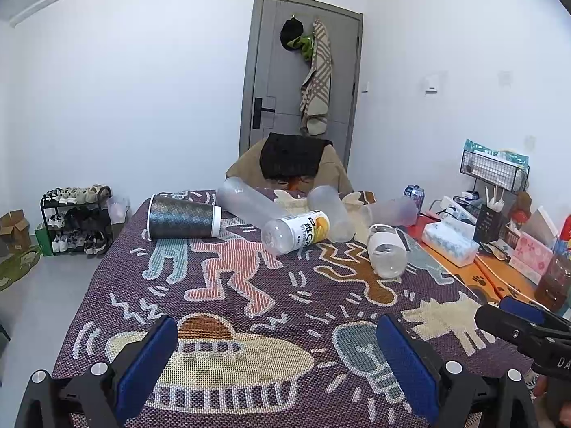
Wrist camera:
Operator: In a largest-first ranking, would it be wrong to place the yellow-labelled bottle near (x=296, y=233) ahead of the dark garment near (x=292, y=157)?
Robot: yes
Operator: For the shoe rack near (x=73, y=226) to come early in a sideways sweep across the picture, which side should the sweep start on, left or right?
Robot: left
